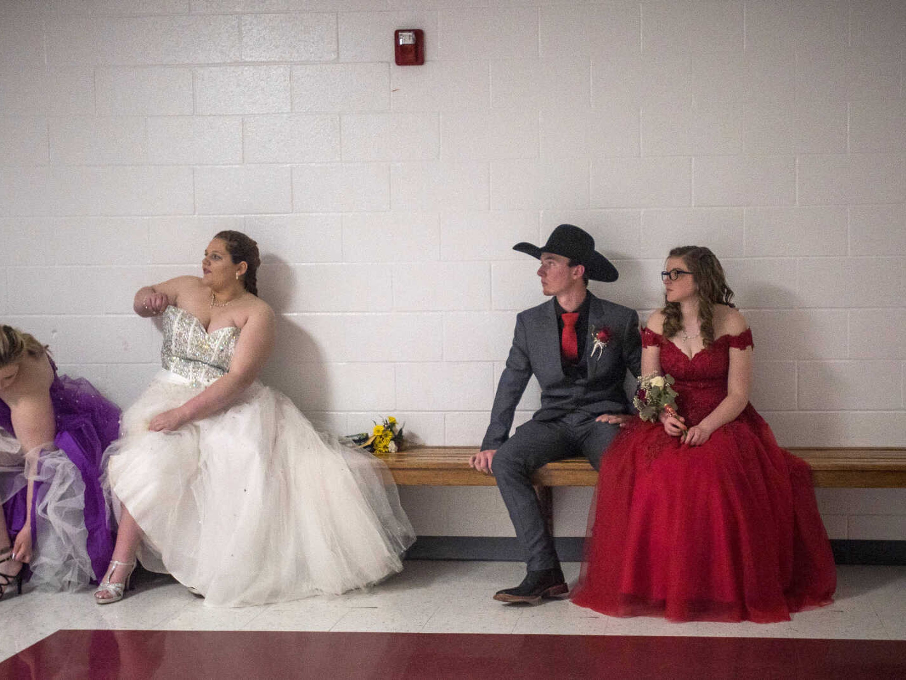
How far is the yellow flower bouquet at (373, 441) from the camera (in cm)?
411.7
